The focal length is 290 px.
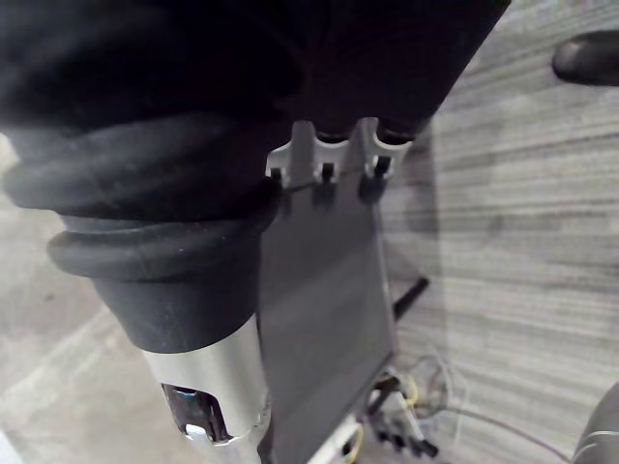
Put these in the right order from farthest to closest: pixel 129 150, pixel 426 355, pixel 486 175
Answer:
pixel 426 355 → pixel 486 175 → pixel 129 150

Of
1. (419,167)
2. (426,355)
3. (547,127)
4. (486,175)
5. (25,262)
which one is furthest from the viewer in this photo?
(426,355)

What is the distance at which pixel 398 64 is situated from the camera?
0.07 m

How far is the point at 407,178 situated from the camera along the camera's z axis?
0.67 m

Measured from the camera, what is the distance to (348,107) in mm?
77

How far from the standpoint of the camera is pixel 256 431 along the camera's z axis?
0.293 feet

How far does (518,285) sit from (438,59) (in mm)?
697

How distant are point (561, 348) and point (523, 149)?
42.6 cm

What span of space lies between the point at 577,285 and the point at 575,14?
449 mm

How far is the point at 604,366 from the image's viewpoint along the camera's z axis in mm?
553

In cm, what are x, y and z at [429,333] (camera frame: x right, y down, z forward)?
(35.6, 25.9, 80.9)

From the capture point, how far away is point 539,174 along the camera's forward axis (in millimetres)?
508

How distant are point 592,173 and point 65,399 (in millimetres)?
746

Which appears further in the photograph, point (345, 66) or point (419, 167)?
point (419, 167)

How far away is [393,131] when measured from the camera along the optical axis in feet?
0.38

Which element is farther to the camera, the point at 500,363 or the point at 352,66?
the point at 500,363

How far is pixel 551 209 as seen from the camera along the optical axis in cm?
51.6

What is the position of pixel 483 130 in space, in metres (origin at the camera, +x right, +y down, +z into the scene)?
(0.333, -0.205, 0.535)

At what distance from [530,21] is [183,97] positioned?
627 mm

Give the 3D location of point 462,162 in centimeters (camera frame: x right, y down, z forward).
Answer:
(32.0, -15.7, 57.9)

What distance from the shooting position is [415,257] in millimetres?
743

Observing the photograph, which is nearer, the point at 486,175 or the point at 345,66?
the point at 345,66

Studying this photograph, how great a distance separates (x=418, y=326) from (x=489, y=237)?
343 mm
